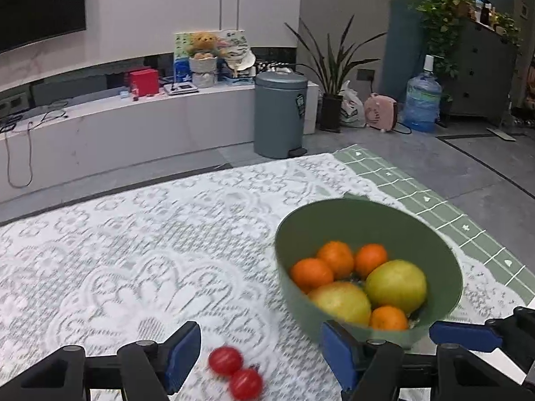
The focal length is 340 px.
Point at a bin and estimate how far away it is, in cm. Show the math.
Pixel: (281, 113)
Opposite edges: (253, 113), (305, 113)
Span in pixels = 305 - 253 = 52 px
Actual span ≈ 24.6 cm
Distance = focal length × actual span / span in pixels = 340 × 24.6 / 52 = 160.8 cm
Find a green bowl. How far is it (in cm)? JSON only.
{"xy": [353, 217], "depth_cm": 39.3}
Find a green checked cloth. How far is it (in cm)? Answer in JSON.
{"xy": [429, 208], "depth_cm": 53.7}
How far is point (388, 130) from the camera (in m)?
2.009
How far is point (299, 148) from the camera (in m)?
1.626
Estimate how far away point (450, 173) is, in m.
1.628
